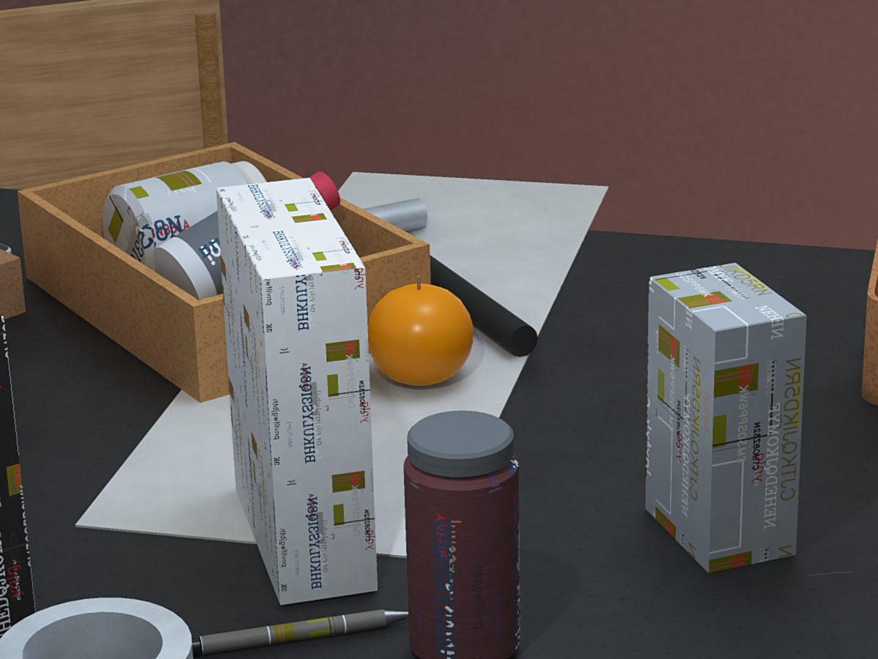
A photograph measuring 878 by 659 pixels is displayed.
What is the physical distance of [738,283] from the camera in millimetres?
1388

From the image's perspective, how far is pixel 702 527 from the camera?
138.6 centimetres

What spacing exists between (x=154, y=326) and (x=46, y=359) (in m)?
0.10

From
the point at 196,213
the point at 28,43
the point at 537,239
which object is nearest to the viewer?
the point at 196,213

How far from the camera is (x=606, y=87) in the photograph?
5337 mm

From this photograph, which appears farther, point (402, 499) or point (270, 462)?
point (402, 499)

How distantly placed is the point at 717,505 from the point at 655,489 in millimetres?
81

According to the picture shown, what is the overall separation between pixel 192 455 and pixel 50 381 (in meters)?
0.18

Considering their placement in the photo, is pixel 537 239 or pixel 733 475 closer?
pixel 733 475

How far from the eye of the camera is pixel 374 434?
5.161 ft

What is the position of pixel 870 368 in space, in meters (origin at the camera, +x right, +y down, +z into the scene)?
(0.304, 0.028, 1.597)

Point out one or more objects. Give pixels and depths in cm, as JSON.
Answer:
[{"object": "box", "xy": [299, 388], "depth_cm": 130.9}, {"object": "jar", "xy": [462, 537], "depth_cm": 124.9}]

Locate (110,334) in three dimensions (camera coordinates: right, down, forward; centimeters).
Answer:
(-25.1, 0.4, 173.5)

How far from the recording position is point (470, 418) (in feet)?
4.18

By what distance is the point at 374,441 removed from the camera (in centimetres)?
156.3

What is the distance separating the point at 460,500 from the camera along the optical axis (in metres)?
1.24

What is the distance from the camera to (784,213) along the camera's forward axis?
14.902 ft

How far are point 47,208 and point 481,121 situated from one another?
3384mm
